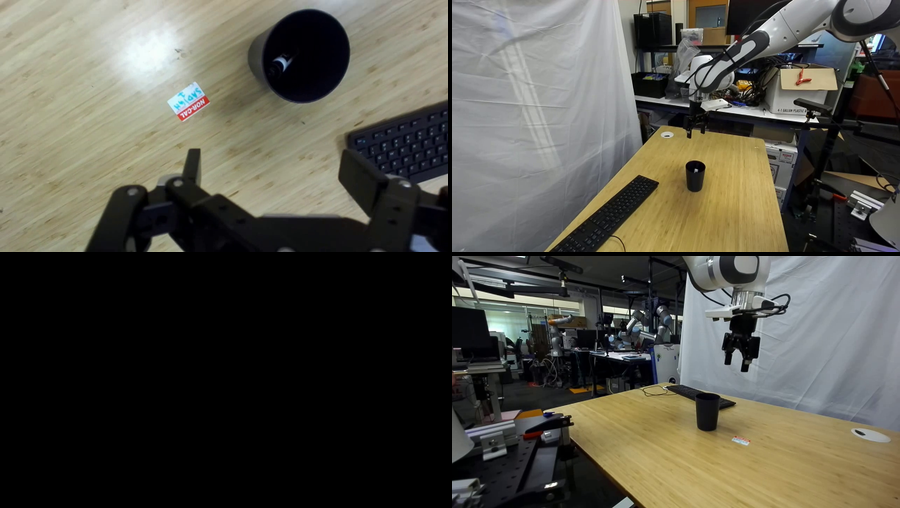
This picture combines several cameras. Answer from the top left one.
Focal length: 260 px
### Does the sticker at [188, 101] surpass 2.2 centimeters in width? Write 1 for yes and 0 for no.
1

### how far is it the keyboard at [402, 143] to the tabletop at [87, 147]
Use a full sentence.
The keyboard at [402, 143] and the tabletop at [87, 147] are 48.6 centimeters apart.

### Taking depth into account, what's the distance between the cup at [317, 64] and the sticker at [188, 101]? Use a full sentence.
The actual distance between the cup at [317, 64] and the sticker at [188, 101] is close to 17.7 centimeters.

